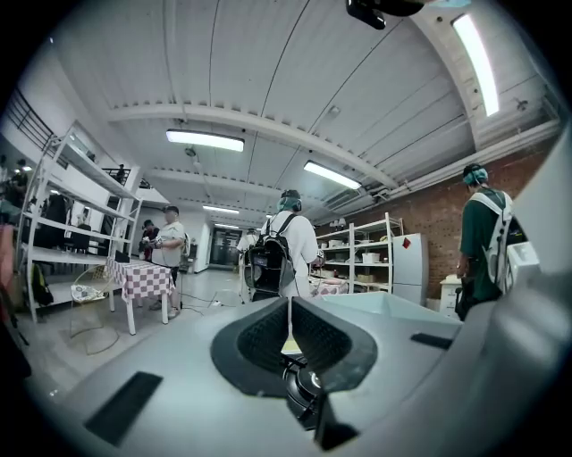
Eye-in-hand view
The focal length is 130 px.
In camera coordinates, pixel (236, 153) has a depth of 232.2 centimetres.
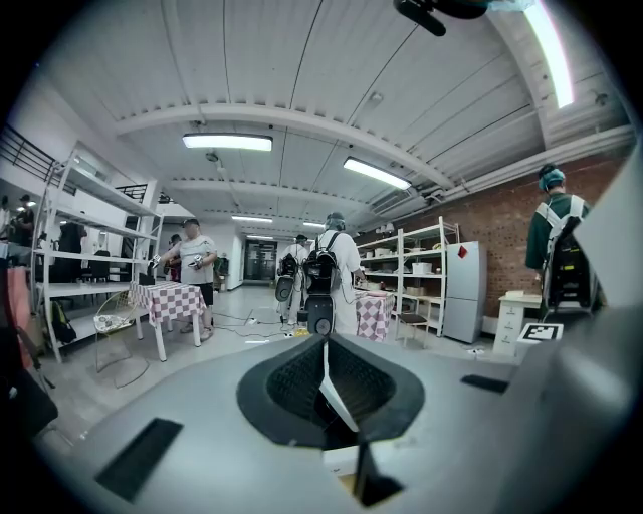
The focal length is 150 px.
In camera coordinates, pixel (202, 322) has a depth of 173.2 centimetres.
